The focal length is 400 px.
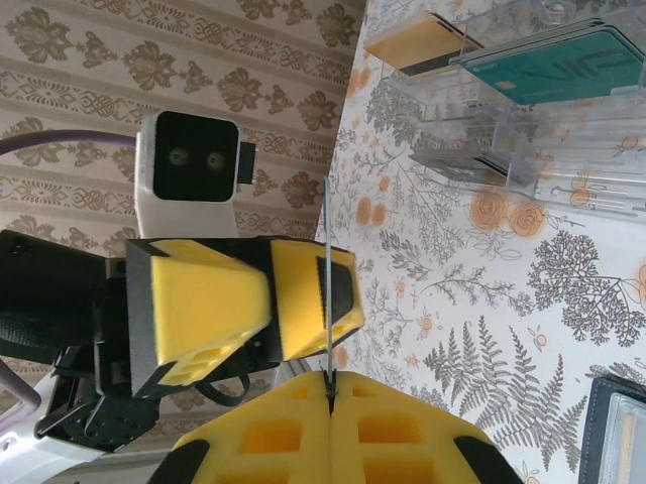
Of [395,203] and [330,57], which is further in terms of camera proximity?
[330,57]

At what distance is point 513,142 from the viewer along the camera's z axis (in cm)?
27.2

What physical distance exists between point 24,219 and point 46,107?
0.165m

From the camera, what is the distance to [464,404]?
33.5cm

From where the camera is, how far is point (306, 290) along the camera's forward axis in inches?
6.46

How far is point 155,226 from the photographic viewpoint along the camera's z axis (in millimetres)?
181

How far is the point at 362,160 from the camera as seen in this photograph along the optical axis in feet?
1.809

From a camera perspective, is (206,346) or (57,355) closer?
(206,346)

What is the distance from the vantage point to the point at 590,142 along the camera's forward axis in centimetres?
26.1

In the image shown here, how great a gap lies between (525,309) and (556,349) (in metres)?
0.036

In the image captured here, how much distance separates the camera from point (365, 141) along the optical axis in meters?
0.551

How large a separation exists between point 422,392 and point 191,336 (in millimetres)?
322

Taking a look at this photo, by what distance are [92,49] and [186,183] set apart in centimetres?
50.5

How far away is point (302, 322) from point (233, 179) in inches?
3.22

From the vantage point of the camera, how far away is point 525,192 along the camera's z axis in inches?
11.95

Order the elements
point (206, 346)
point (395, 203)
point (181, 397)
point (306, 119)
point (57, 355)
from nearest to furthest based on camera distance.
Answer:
point (206, 346)
point (57, 355)
point (395, 203)
point (306, 119)
point (181, 397)

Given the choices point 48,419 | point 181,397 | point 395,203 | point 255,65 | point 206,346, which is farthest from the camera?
point 181,397

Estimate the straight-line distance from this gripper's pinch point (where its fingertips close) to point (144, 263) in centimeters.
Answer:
7.6

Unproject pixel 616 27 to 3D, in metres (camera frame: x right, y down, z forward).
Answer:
(0.120, -0.089, 0.162)

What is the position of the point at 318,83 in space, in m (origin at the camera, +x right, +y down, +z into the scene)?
(-0.013, -0.272, 0.674)

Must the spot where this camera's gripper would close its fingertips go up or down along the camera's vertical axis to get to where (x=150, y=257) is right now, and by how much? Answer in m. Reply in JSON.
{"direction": "up", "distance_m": 0.031}

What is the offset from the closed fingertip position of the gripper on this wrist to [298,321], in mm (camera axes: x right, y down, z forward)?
(-13, -1, 76)

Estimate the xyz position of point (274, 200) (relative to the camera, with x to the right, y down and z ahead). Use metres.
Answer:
(-0.092, -0.074, 0.703)

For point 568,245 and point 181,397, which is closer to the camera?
point 568,245

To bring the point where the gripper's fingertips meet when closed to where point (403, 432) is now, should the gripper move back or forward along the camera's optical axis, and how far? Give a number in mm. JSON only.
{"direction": "back", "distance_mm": 22}

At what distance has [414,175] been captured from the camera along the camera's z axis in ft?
1.435

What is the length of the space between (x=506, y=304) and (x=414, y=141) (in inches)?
8.45
